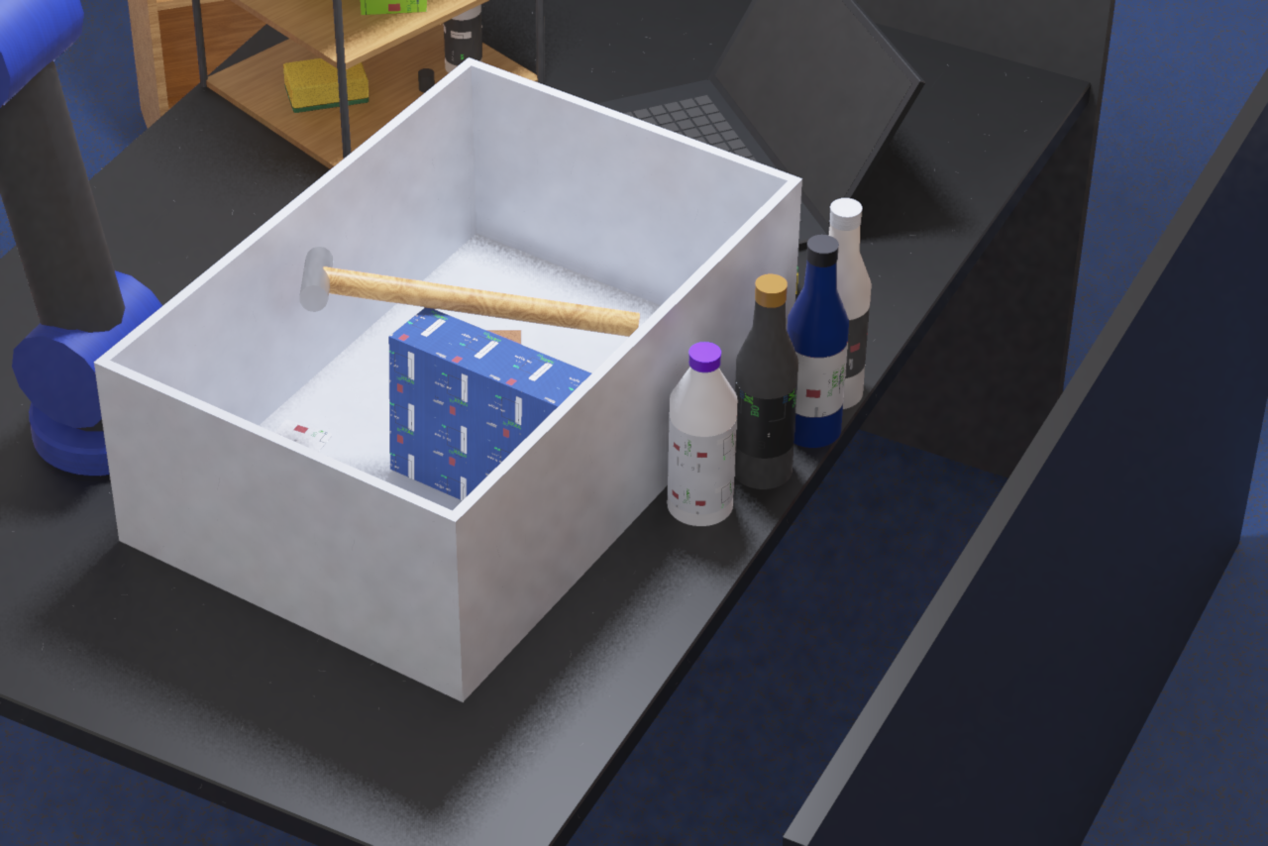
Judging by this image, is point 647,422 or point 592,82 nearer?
point 647,422

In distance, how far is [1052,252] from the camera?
3.598 m

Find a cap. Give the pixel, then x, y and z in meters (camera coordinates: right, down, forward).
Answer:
(426, 79), at (-0.239, -0.395, 3.369)

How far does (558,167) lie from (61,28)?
1.988 feet

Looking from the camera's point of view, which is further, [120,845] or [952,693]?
[120,845]

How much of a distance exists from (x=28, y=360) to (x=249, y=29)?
1.724 metres

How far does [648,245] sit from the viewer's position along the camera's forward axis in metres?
3.049

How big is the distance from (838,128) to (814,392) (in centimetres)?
43.0

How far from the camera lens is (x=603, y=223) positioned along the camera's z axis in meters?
3.067

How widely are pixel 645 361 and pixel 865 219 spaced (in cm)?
57.2

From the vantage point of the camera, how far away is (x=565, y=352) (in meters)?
3.027

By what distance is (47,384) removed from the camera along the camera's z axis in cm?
282.9

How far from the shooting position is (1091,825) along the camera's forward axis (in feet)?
11.101

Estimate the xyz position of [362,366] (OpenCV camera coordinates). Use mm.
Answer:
(-279, -59, 3007)

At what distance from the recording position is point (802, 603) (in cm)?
366.3

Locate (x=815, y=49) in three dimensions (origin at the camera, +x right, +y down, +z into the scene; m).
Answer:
(0.202, -0.415, 3.243)

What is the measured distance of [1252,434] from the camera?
3.582m

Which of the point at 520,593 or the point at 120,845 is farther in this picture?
the point at 120,845
